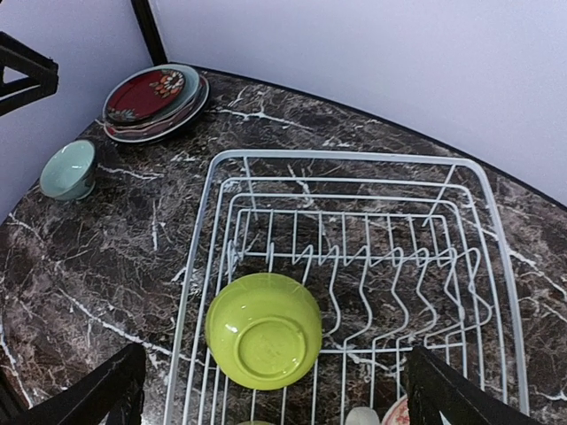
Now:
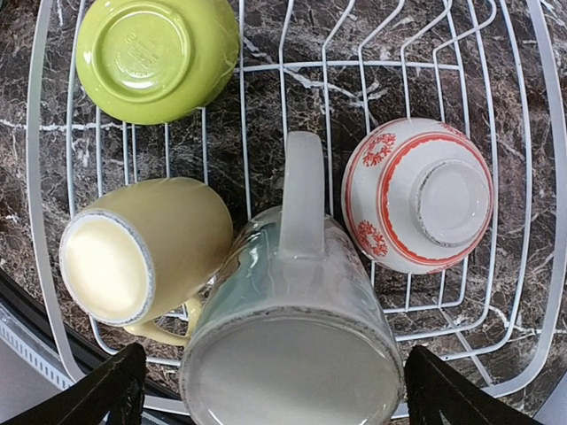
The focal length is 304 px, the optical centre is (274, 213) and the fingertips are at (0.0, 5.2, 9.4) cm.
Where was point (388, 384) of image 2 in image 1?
out of view
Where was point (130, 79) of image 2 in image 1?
[258, 364]
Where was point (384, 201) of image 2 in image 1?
out of view
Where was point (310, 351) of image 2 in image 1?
out of view
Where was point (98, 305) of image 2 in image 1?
out of view
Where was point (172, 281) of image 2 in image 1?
out of view
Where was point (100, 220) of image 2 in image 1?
out of view
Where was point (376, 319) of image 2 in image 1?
out of view
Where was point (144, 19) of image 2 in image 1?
[274, 328]
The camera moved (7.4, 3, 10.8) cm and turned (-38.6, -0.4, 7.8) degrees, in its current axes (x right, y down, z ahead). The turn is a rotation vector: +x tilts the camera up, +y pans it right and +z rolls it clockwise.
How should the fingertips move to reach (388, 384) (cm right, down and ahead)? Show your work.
Match in image 1: out of view, so can't triangulate
Depth by eye ≈ 8.0 cm
Right of the camera ≈ 3.5 cm
Down from the camera ≈ 5.3 cm
Offset = (right, down, depth) − fingertips = (3.5, 5.3, 8.0) − (0.0, 5.2, 9.4) = (3.5, 0.1, -1.4) cm
Would closing now pinch that exact spot? maybe
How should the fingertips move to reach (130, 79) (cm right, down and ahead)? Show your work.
Match in image 1: (258, 364)
Lens distortion: too large to triangulate
Depth by eye ≈ 14.5 cm
Right of the camera ≈ -8.0 cm
Down from the camera ≈ -7.5 cm
Offset = (right, down, depth) − fingertips = (-8.0, -7.5, 14.5) − (0.0, 5.2, 9.4) = (-8.0, -12.7, 5.1) cm
Would closing now pinch that exact spot? no
